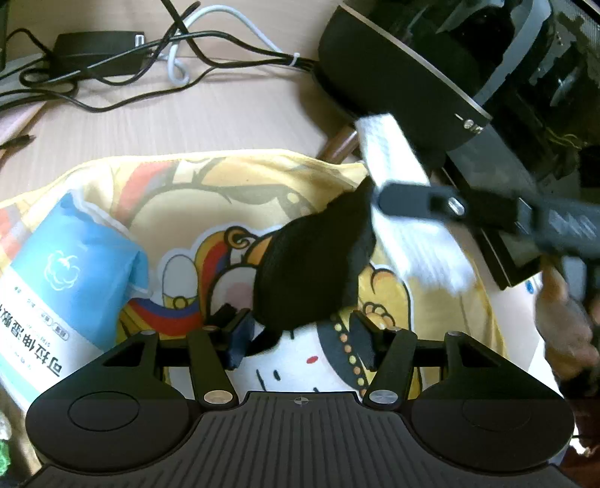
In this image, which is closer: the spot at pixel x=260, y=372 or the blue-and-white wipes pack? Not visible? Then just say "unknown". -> The blue-and-white wipes pack.
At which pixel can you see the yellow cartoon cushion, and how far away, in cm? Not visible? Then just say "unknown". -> x=195, y=195, 19.2 cm
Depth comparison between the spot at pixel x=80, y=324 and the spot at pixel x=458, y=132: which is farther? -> Looks like the spot at pixel x=458, y=132.
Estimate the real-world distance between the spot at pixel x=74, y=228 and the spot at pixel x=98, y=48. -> About 22.8 cm, straight-line.
